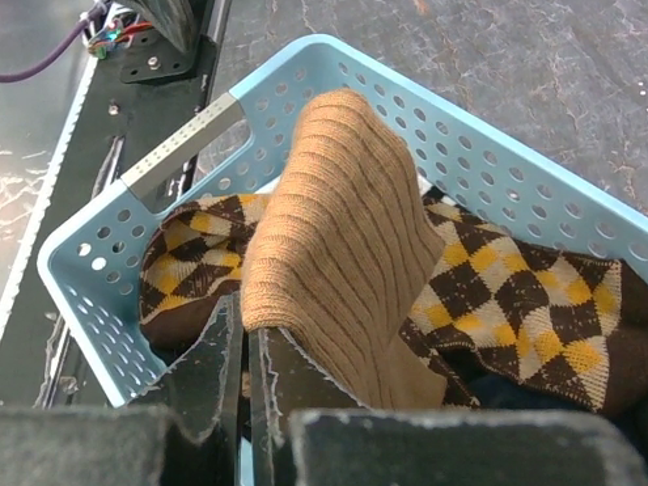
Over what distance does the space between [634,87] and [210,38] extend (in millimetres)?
319

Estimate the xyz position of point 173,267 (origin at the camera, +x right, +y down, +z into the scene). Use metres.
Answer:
(-0.092, 0.015, 0.337)

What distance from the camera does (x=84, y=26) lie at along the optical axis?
1.719 feet

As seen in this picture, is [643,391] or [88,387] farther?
[88,387]

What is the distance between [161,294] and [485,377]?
0.186 metres

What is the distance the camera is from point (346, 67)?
1.066ft

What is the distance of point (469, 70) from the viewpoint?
403mm

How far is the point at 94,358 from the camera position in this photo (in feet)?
0.819

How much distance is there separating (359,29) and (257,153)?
164mm

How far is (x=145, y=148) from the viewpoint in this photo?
426 mm

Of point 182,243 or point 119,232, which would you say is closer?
point 119,232

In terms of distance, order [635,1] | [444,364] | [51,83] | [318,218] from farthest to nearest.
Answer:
[51,83]
[635,1]
[444,364]
[318,218]

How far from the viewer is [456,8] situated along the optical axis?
43.6 centimetres

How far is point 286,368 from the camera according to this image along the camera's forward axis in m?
0.094

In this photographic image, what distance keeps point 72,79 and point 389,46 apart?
28.5 centimetres

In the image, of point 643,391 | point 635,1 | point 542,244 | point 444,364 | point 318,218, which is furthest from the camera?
point 635,1

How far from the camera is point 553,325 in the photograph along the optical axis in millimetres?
256

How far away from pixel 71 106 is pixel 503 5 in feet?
1.176

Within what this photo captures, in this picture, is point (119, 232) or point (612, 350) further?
point (119, 232)

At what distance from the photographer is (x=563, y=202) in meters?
0.258

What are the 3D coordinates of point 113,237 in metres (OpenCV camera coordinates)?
(-0.120, -0.003, 0.311)

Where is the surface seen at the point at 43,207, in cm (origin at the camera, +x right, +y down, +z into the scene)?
(-21.9, -2.8, 41.8)

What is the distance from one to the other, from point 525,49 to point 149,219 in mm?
277
